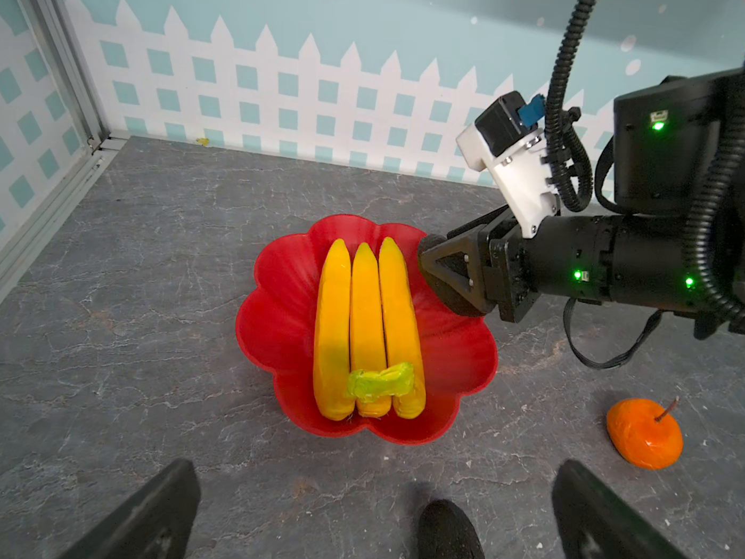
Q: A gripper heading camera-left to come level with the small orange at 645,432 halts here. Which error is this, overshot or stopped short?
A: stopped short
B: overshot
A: B: overshot
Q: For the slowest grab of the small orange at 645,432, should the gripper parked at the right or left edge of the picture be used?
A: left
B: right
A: A: left
